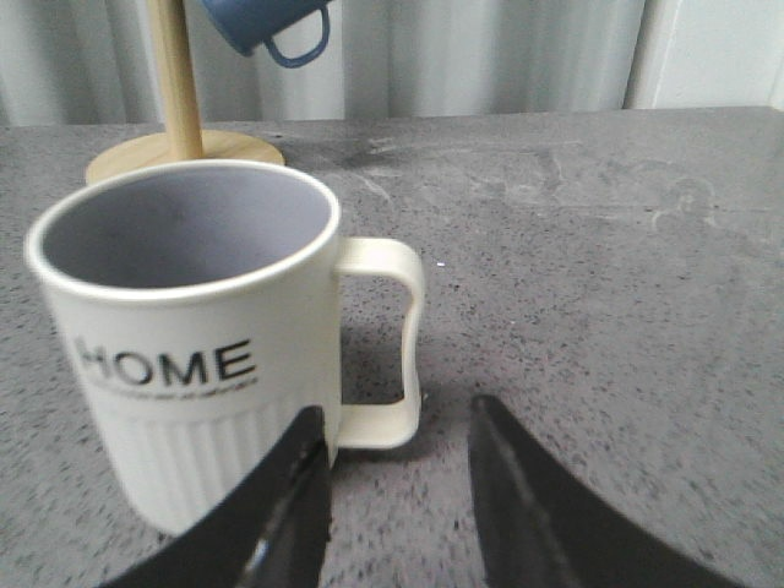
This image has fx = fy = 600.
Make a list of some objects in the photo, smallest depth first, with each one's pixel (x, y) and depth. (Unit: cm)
1. white mug: [194, 306], 14.0 cm
2. wooden mug holder: [184, 139], 38.6 cm

